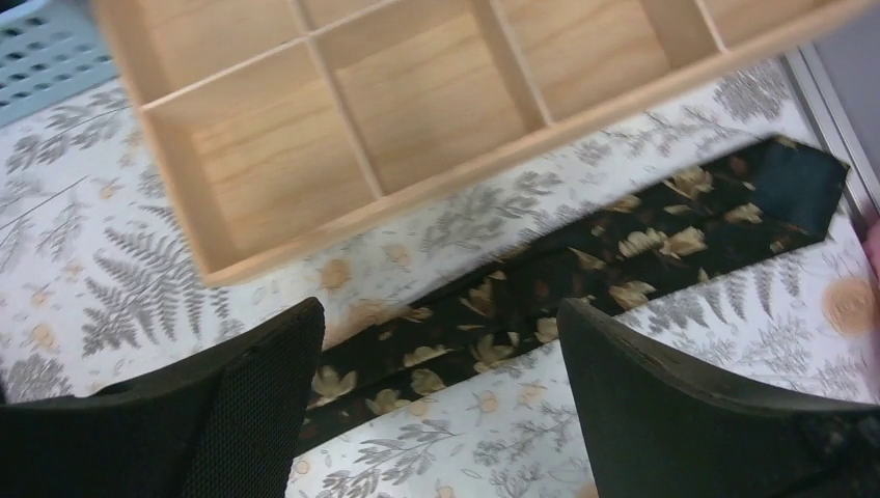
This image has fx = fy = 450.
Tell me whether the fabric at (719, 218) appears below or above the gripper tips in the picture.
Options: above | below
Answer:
above
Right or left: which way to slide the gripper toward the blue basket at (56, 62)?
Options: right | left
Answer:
left
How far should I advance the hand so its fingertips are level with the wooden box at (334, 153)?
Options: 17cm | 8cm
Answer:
17cm
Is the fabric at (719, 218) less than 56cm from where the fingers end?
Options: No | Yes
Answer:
Yes
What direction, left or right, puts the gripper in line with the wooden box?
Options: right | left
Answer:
left
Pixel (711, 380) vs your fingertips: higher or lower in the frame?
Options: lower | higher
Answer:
lower
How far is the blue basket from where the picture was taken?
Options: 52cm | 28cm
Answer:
28cm
